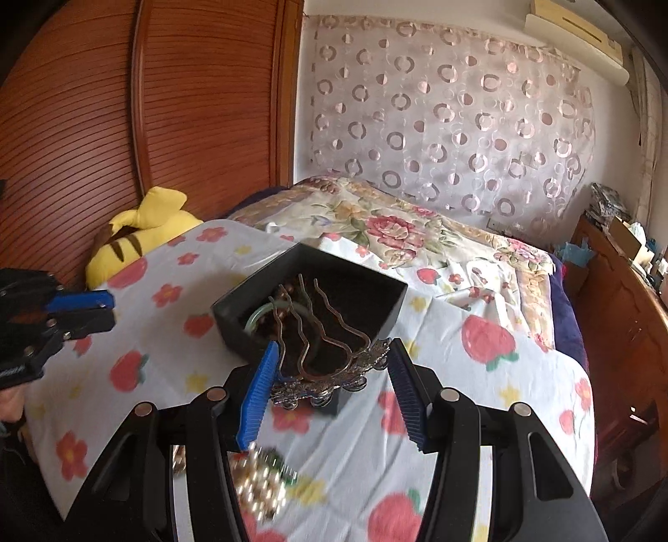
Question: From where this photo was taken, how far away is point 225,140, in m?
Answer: That's 0.879 metres.

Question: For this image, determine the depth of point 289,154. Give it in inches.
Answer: I'd say 81.3 inches.

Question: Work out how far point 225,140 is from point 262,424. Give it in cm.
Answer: That's roughly 106.0 centimetres.

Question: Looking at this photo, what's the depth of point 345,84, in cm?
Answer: Close to 157.8 centimetres.

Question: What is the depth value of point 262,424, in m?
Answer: Maybe 0.176 metres.

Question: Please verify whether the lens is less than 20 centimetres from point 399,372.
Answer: Yes.

